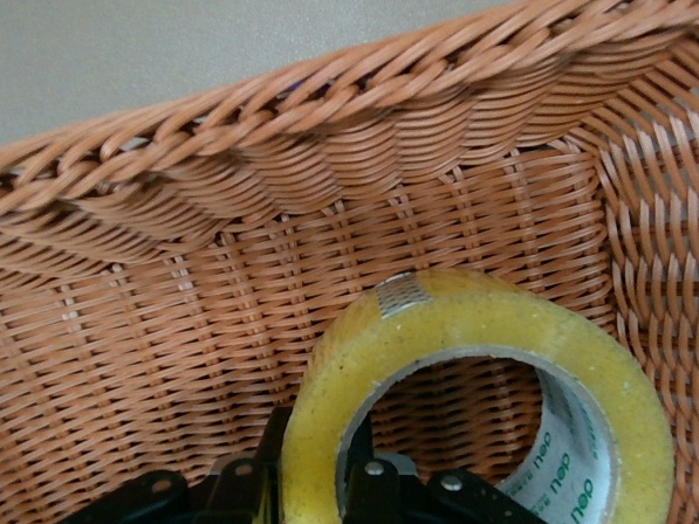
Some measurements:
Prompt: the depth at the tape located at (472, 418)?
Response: The depth is 18.3 cm.

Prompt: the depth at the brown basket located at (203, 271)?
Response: The depth is 16.7 cm.

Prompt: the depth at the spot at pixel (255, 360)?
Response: The depth is 17.6 cm.

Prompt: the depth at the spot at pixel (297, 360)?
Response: The depth is 17.6 cm.

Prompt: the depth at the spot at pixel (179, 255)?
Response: The depth is 16.6 cm.

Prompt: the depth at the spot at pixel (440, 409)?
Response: The depth is 18.2 cm.

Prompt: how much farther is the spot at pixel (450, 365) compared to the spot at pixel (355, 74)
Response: Estimated 8.0 cm.

